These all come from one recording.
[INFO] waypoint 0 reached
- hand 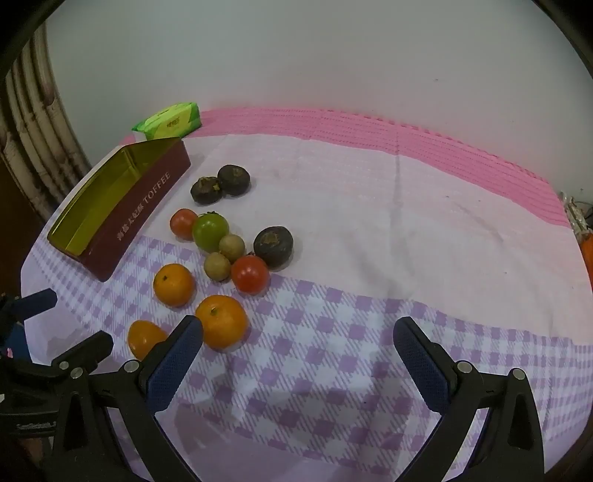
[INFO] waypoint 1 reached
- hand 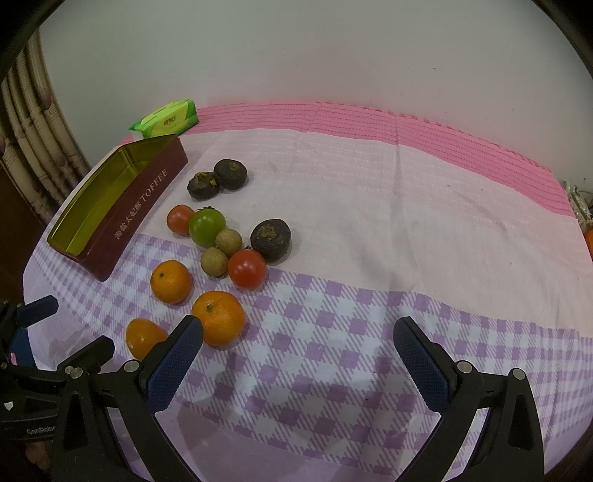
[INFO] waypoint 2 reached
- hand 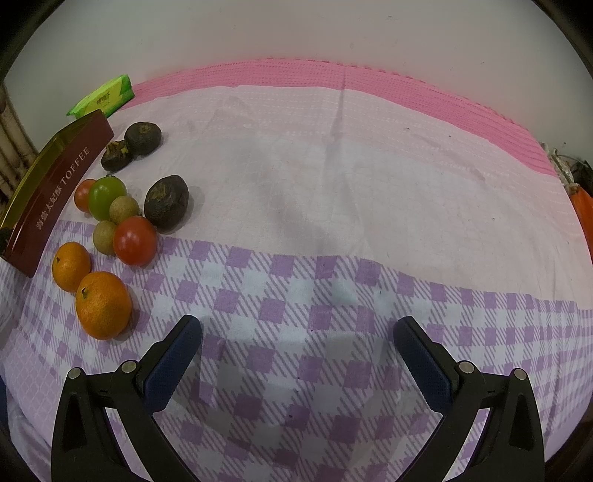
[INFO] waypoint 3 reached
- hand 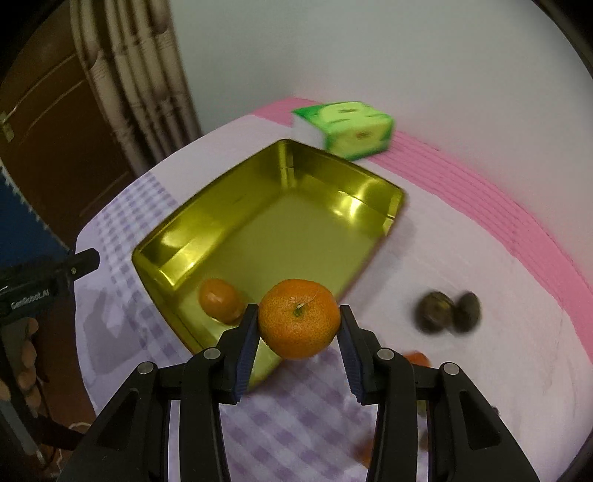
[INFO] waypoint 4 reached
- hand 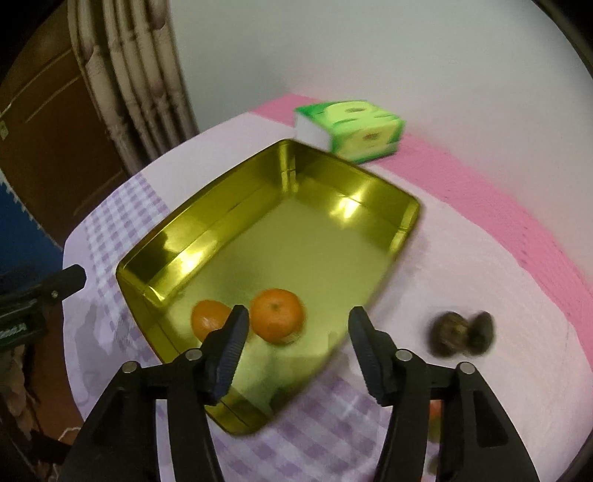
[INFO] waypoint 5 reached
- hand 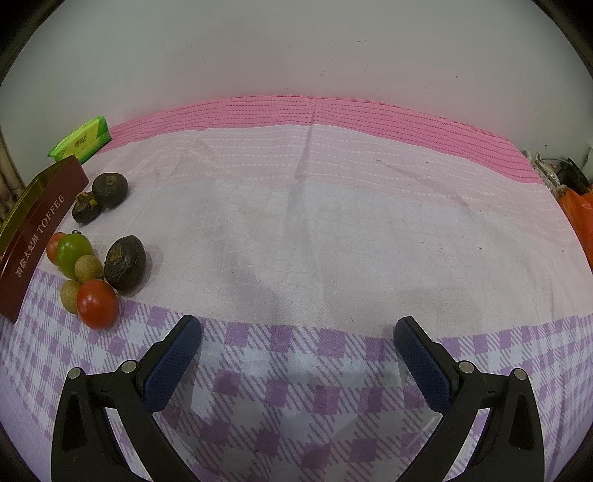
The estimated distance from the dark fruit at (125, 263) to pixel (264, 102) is 33.6 cm.
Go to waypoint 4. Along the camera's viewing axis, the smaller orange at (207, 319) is 15.1 cm out.
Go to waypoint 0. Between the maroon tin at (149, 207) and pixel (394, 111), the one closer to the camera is the maroon tin at (149, 207).
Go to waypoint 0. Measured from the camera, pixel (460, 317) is 16.4 cm away.
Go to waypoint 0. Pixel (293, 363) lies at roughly 15.6 cm from the camera.
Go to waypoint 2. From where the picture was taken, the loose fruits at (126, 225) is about 11.0 cm away.
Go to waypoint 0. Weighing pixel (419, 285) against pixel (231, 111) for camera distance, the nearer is pixel (419, 285).
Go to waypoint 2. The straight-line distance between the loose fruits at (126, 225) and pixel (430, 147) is 26.8 cm.
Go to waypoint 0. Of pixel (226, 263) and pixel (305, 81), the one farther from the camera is pixel (305, 81).
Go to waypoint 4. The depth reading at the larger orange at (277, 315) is 15.1 cm.
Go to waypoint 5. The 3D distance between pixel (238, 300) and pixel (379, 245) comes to 9.4 cm.
